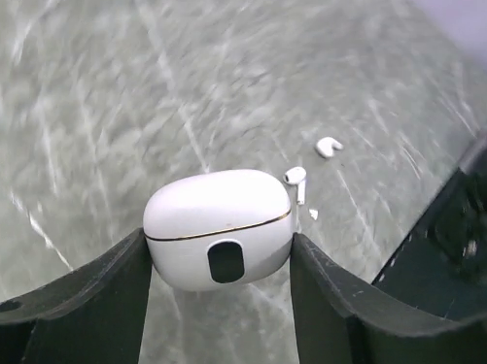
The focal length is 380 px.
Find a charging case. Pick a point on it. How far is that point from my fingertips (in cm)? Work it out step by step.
Where the fingertips would meet: at (223, 240), depth ≈ 14.9 cm
Charging case: at (219, 227), depth ≈ 12.8 cm
Forward = object depth - fingertip depth = 12.8 - 14.9 = -2.1 cm
Right of the fingertips ≈ -0.1 cm
Down from the fingertips ≈ -0.7 cm
Distance = √(forward² + right² + down²) = √((-2.1)² + (-0.1)² + (-0.7)²) = 2.2 cm
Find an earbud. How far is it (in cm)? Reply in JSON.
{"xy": [295, 176], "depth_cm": 31.4}
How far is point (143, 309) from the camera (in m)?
0.128
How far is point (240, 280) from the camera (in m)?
0.138
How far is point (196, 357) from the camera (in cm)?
23.3
